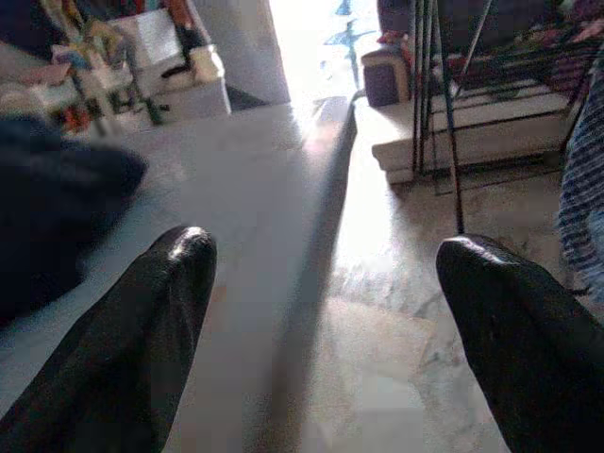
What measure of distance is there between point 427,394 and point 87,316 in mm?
917

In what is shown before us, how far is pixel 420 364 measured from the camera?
2.986 ft

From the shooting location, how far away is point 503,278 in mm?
73

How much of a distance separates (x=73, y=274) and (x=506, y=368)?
218mm

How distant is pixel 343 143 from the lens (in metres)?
0.324

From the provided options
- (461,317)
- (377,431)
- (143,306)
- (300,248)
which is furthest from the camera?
(377,431)

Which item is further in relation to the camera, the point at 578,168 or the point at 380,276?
the point at 380,276

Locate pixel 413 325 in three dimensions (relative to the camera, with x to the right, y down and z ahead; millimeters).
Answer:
(296, 264, 1013)

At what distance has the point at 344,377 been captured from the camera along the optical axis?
0.929 meters

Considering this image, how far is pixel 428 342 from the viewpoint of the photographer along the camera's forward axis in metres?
0.957

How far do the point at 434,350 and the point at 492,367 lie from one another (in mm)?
945

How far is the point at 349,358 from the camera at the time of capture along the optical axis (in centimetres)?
97.3

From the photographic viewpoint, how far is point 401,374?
0.901 metres

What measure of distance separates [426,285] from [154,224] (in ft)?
3.315

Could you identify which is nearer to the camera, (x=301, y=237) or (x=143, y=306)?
(x=143, y=306)

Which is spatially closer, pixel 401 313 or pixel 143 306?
pixel 143 306

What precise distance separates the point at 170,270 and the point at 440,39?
1052mm

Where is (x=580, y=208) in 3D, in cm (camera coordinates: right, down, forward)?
(40.8, -2.6, 55.3)

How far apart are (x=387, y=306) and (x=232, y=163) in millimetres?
873

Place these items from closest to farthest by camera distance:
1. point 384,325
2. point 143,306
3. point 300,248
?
point 143,306
point 300,248
point 384,325

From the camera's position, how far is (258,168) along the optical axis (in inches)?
11.91

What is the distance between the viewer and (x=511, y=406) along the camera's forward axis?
70 mm

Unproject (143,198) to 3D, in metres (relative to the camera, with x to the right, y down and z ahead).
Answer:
(-0.123, -0.021, 0.296)
